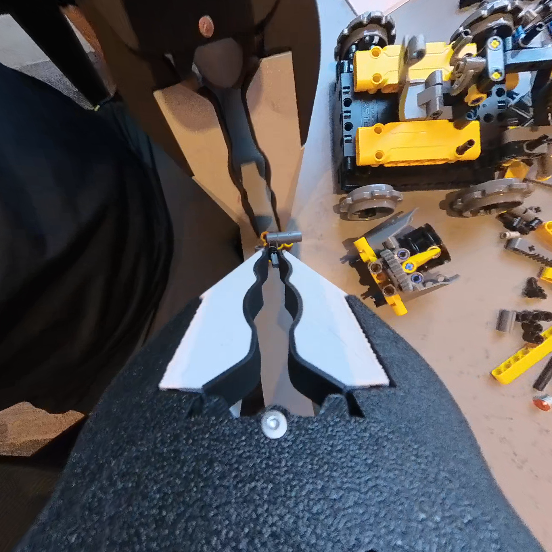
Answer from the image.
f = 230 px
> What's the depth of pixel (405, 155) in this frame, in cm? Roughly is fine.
14 cm
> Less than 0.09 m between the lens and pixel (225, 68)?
no
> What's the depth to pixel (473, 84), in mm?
126 mm
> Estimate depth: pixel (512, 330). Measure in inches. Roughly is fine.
7 in
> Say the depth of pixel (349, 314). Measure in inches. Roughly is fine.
3 in
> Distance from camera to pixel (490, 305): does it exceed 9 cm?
yes
